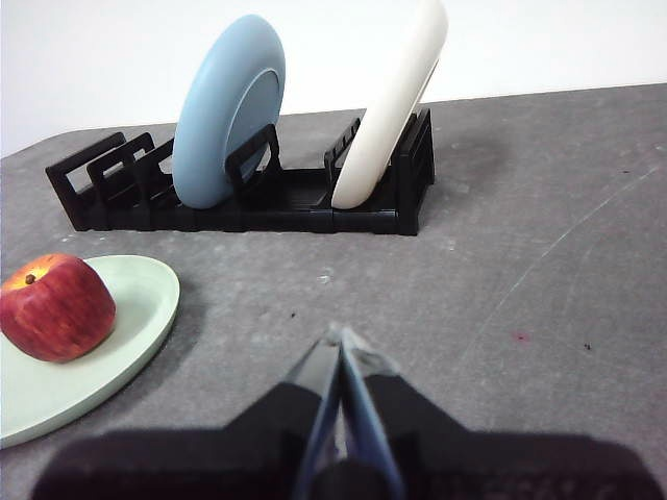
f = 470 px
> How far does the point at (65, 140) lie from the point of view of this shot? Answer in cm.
94.0 cm
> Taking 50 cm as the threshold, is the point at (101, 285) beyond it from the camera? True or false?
False
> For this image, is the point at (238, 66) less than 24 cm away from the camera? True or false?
False
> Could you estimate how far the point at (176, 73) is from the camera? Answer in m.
0.842 m
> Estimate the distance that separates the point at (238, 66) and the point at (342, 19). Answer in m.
0.395 m
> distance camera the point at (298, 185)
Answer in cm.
54.3 cm
